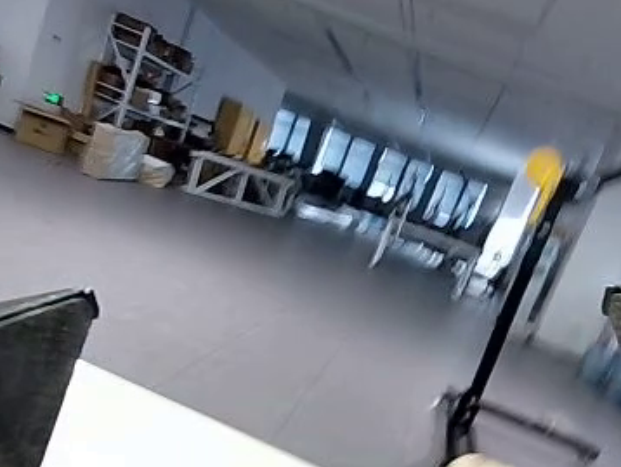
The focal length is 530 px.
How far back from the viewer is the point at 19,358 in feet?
0.253

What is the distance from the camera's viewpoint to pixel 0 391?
0.072m

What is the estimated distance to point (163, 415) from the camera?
500 mm

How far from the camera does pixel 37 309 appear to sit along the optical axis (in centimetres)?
8.3

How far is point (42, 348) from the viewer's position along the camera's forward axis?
0.083 m

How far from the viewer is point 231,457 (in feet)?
1.532

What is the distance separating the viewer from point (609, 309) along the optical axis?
9.8 centimetres
